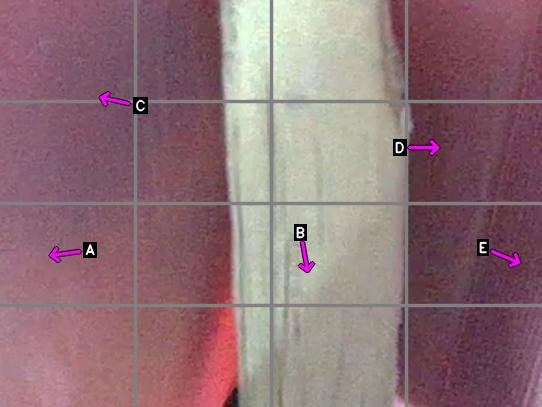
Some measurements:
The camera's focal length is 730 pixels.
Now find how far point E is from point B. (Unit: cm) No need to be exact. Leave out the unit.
6
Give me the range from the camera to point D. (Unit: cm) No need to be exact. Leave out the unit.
11
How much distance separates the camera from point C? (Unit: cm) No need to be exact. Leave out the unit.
11
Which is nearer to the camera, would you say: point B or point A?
point B
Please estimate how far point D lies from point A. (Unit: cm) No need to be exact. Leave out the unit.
6
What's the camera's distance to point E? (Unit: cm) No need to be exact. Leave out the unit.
11
